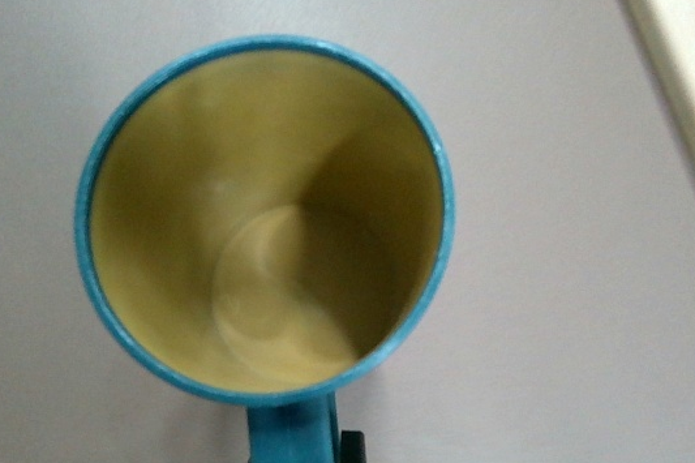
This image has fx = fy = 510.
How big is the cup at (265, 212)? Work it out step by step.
True span ≈ 8.2 cm
Opposite edges: (184, 389), (342, 48)
Span in pixels = sqrt((342 - 184)^2 + (389 - 48)^2) = 376 px
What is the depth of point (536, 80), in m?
0.269
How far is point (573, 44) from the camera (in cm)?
27.4
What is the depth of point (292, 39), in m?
0.114
